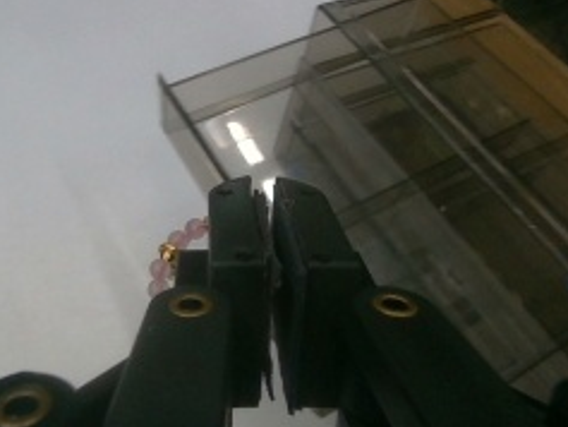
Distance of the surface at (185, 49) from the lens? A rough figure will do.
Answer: 35 cm
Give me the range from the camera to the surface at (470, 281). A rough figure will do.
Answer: 21 cm
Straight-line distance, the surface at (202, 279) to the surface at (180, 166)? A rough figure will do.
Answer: 22 cm
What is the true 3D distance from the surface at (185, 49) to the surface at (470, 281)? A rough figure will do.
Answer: 24 cm
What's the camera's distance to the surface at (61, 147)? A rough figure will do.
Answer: 28 cm
